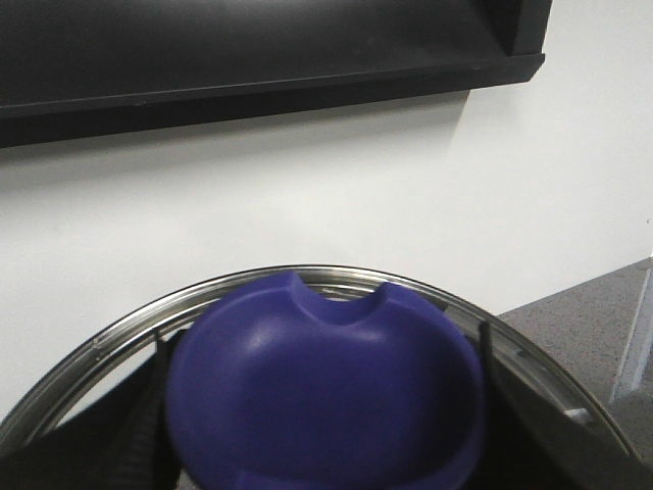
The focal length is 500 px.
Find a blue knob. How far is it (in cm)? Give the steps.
Position in the image: (300, 390)
Endpoints: (168, 381), (481, 381)
Span in the image = 481 − 168 = 313 px
Physical span ≈ 5.3 cm
Depth = focal length × physical span / span in the image = 500 × 5.3 / 313 = 8.5 cm
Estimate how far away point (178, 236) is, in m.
0.400
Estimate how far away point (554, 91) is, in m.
0.538
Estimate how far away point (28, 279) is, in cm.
35.8
